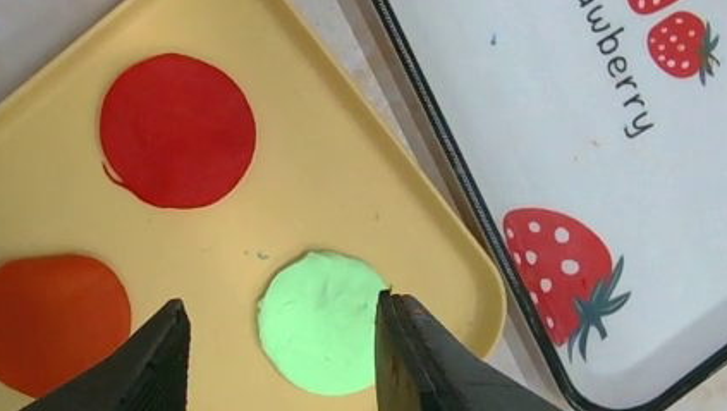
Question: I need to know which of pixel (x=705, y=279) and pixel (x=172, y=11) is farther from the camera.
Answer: Pixel (x=705, y=279)

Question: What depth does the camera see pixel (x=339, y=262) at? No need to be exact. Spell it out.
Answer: Thirty-three centimetres

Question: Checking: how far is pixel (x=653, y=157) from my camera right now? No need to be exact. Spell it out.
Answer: Thirty-eight centimetres

